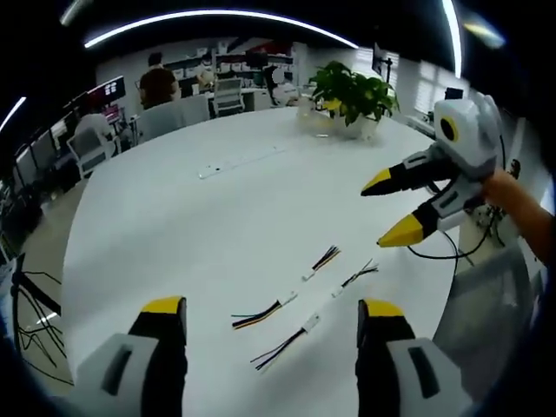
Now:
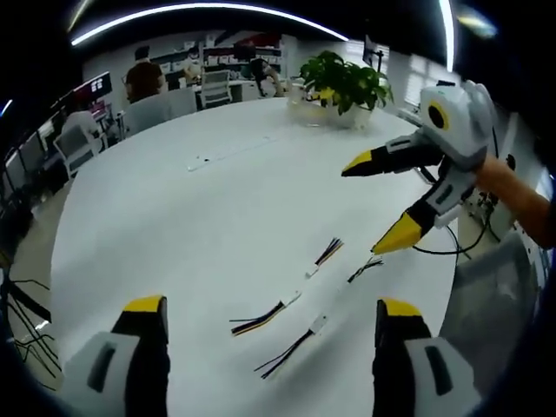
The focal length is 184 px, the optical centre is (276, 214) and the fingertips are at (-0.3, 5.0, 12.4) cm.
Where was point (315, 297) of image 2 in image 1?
[310, 299]
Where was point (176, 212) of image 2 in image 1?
[188, 217]
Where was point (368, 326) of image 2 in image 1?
[353, 326]
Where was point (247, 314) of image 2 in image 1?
[247, 310]
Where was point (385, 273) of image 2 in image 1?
[379, 279]
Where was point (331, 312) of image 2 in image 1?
[324, 313]
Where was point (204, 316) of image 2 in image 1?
[209, 310]
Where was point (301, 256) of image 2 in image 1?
[300, 260]
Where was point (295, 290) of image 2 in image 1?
[291, 291]
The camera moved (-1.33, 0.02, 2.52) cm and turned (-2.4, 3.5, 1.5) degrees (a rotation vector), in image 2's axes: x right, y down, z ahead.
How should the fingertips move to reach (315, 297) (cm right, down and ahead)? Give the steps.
In image 1: (310, 299)
Lens distortion: small
Without the rotation = (310, 299) rotated by (2.4, -3.5, -1.5) degrees = (300, 288)
Disparity in x = 300 - 315 = -15 px
Pixels from centre = 300 - 276 = 24 px
Depth = (focal length × move right - pixels from centre × move ahead) / disparity = (184 × (-1.33) - 24 × 2.52) / (-15) = (-244.72 - 60.48) / (-15) = -305.2 / (-15) = 20.3 cm
Right of the camera ≈ 4.8 cm
Down from the camera ≈ 10.1 cm
Offset = (right, down, depth) - fingertips = (4.8, 10.1, 20.3) - (-0.3, 5.0, 12.4) = (5.1, 5.1, 7.9) cm
Would the fingertips close on that exact spot? no
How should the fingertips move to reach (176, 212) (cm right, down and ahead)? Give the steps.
In image 1: (188, 217)
Lens distortion: too large to triangulate
Depth ≈ 29.3 cm
Right of the camera ≈ -17.6 cm
Down from the camera ≈ -0.4 cm
Offset = (right, down, depth) - fingertips = (-17.6, -0.4, 29.3) - (-0.3, 5.0, 12.4) = (-17.3, -5.4, 16.9) cm
Would the fingertips close on that exact spot? no
